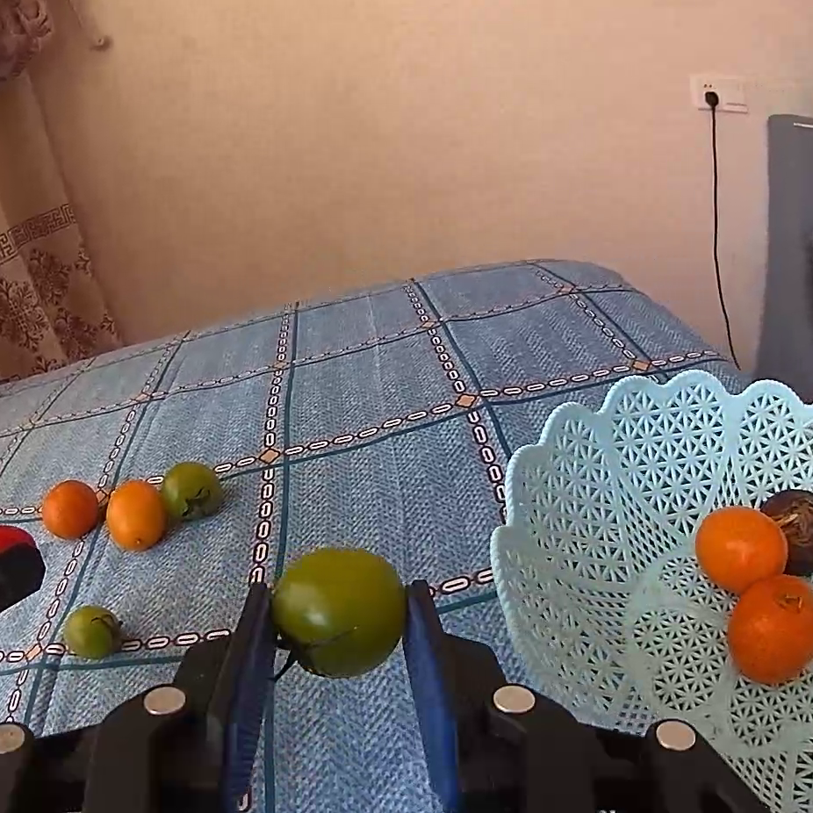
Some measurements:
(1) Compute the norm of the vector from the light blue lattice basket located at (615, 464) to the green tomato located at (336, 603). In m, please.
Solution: 0.159 meters
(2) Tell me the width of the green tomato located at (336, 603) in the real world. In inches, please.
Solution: 1.1 inches
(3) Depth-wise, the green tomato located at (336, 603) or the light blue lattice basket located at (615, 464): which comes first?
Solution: the green tomato
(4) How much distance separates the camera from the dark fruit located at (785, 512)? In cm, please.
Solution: 16.8 centimeters
